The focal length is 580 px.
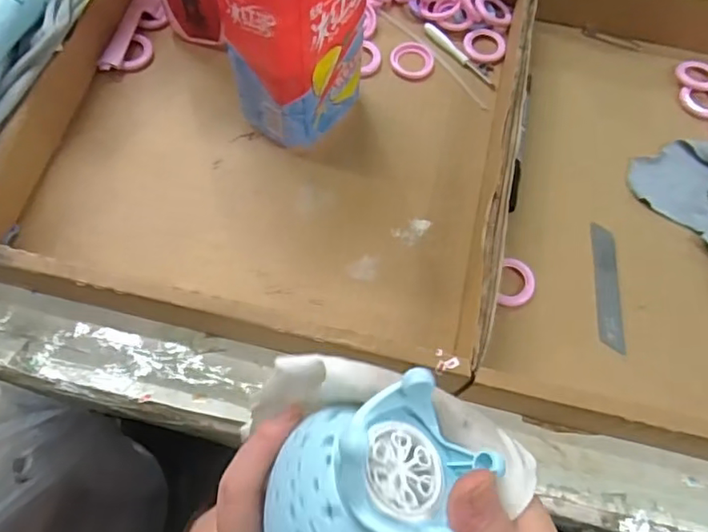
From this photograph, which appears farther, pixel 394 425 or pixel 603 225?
pixel 603 225

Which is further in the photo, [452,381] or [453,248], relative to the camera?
[453,248]

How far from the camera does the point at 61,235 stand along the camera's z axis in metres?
0.432

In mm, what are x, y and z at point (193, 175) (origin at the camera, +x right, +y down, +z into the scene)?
(-125, -70, 456)

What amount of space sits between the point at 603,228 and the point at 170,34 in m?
0.395

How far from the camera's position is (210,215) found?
1.458ft

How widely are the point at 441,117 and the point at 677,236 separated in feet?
0.674

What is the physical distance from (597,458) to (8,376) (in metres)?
0.400

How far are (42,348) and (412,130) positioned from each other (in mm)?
322

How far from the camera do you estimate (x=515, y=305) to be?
42.3 centimetres

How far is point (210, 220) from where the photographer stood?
44.3 centimetres

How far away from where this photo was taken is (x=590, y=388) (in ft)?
1.317

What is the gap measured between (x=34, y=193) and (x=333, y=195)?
224 mm

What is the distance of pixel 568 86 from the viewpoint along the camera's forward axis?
1.652 ft

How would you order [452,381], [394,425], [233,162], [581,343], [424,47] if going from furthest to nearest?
[424,47], [233,162], [581,343], [452,381], [394,425]

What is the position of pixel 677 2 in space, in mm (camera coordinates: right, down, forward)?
(277, -225, 501)

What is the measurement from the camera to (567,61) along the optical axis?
0.511m

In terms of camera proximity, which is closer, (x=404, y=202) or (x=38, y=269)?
(x=38, y=269)

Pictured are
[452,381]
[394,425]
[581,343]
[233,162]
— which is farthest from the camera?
[233,162]

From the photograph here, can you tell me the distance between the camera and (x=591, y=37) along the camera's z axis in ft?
1.753

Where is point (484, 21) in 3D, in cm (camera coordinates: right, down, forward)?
(11.7, -21.9, 52.3)

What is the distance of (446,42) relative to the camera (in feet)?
1.675

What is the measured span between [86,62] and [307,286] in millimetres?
258
